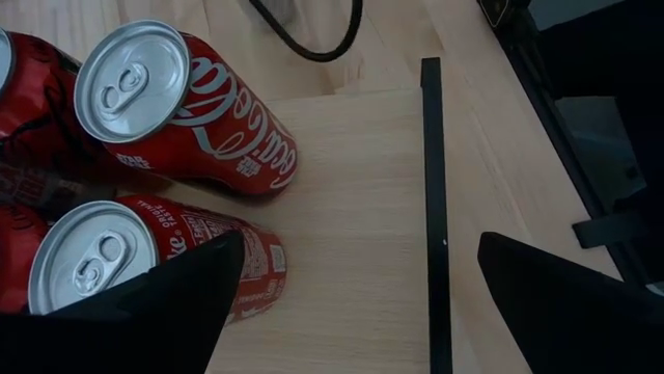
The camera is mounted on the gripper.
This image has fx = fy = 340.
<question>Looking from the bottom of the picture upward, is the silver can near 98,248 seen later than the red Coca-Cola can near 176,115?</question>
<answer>no</answer>
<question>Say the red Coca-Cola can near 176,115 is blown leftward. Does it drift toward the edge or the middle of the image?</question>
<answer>the edge</answer>
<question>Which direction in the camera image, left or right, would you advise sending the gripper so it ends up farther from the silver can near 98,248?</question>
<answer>right</answer>
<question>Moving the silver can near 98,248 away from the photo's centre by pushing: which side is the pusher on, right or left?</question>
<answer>right</answer>
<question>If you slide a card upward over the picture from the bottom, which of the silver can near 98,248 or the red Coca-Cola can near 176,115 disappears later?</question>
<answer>the red Coca-Cola can</answer>
